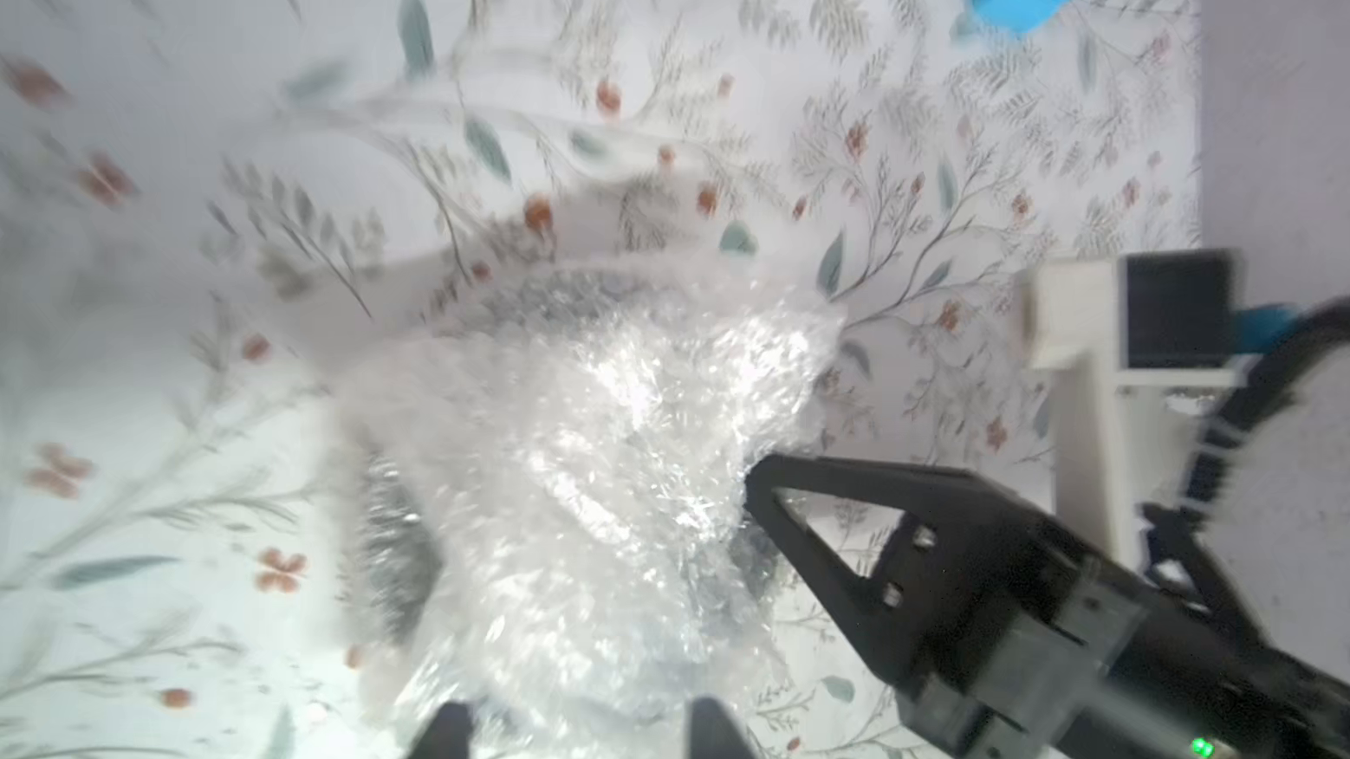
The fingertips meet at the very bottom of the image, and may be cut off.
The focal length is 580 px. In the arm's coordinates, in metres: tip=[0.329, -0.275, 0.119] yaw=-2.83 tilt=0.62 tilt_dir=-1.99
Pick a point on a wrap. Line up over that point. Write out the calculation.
Wrap: pixel (592, 499)
Going straight down, the gripper lands at: (485, 589)
Offset right in the picture ≈ 0.031 m
Offset up in the picture ≈ 0.022 m
Picture right, in the arm's axes = (cos(yaw), sin(yaw)) = (cos(-2.83), sin(-2.83)) = (-0.952, -0.307)
Picture up, in the arm's axes = (-sin(yaw), cos(yaw)) = (0.307, -0.952)
Move = offset right × picture right + offset up × picture up = 0.031 × (-0.952, -0.307) + 0.022 × (0.307, -0.952) = (-0.023, -0.030) m
Target = tip + move = (0.329, -0.275) + (-0.023, -0.030) = (0.306, -0.305) m
Length of the move = √((-0.023)² + (-0.030)²) = 0.038 m
Lined up before moving (within 0.02 m)? 0.038 ≥ 0.02, so no
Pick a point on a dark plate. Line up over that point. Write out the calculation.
Dark plate: pixel (391, 557)
Going straight down, the gripper lands at: (485, 589)
Offset right in the picture ≈ -0.023 m
Offset up in the picture ≈ 0.005 m
Picture right, in the arm's axes = (cos(yaw), sin(yaw)) = (cos(-2.83), sin(-2.83)) = (-0.952, -0.307)
Picture up, in the arm's axes = (-sin(yaw), cos(yaw)) = (0.307, -0.952)
Move = offset right × picture right + offset up × picture up = -0.023 × (-0.952, -0.307) + 0.005 × (0.307, -0.952) = (0.023, 0.002) m
Target = tip + move = (0.329, -0.275) + (0.023, 0.002) = (0.352, -0.273) m
Length of the move = √(0.023² + 0.002²) = 0.023 m
Lined up before moving (within 0.02 m)? 0.023 ≥ 0.02, so no
